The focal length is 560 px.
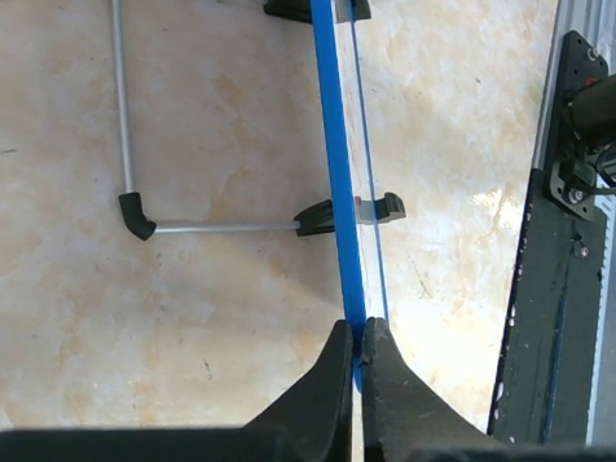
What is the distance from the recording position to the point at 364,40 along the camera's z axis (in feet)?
1.378

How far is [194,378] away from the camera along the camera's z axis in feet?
1.004

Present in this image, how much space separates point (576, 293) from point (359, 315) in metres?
0.420

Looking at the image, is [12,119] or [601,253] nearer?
[12,119]

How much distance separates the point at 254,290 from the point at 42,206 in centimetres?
11.9

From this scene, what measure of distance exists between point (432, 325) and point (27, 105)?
28.7 centimetres

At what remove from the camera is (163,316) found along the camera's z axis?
30.4 centimetres

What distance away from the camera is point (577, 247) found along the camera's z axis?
0.512 metres

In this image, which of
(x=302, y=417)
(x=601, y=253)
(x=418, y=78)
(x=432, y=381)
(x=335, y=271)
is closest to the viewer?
(x=302, y=417)

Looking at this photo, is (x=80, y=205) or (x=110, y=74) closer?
(x=80, y=205)

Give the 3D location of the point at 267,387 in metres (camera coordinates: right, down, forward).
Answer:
(-0.023, 0.092, 0.326)

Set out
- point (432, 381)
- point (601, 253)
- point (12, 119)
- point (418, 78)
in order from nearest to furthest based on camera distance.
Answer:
1. point (12, 119)
2. point (432, 381)
3. point (418, 78)
4. point (601, 253)

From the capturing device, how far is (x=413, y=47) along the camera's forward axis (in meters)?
0.448

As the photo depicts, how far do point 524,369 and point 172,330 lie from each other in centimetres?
29.5

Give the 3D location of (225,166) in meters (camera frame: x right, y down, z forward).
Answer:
(-0.048, -0.038, 0.340)

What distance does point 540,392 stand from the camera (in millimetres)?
449

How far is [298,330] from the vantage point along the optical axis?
1.129 feet

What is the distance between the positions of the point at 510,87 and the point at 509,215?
12.5cm

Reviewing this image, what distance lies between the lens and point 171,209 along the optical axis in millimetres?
318

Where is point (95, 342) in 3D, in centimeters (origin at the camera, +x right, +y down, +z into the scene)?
(-10.5, 5.5, 28.4)

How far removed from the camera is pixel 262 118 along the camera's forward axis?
0.360m

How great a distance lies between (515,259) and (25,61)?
1.239 ft

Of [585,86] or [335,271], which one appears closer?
[335,271]
